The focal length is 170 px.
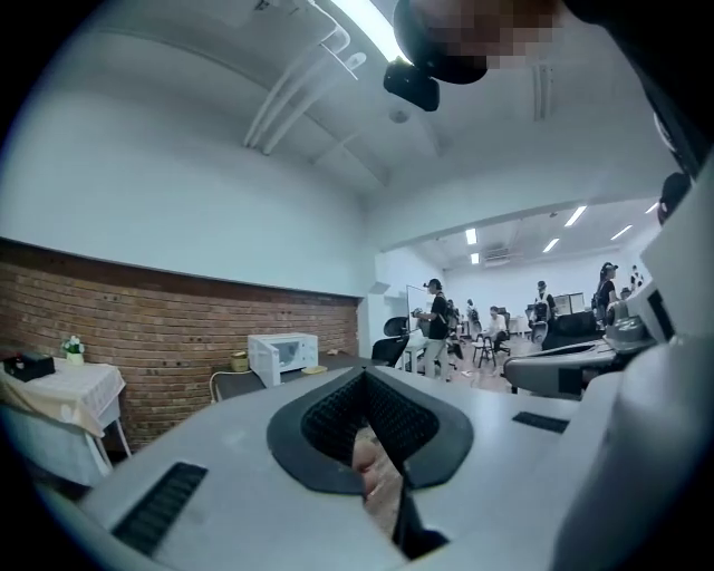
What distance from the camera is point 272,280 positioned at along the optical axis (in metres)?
1.327

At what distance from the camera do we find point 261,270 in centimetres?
125.9

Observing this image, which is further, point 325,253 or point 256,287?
point 325,253

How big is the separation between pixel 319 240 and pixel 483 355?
407.0 cm

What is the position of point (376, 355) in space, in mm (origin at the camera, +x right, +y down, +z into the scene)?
(156, 630, 1440)

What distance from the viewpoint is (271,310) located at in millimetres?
1408

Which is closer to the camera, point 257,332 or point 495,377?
point 257,332

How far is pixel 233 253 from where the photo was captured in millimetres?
1087

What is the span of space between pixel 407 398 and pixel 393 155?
2.687 metres

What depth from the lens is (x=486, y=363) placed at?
275.0 centimetres

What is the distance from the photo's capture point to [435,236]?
2002 mm

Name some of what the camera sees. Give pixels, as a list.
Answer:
- microwave (281, 354)

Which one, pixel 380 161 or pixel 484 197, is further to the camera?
pixel 380 161

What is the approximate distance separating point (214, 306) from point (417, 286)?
387.2 cm

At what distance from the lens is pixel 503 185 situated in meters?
1.352

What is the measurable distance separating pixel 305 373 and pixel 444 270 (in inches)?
238.87

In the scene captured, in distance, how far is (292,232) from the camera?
152.3 cm

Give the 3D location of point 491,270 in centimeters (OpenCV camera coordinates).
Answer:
(449.1, -49.5, 486.5)
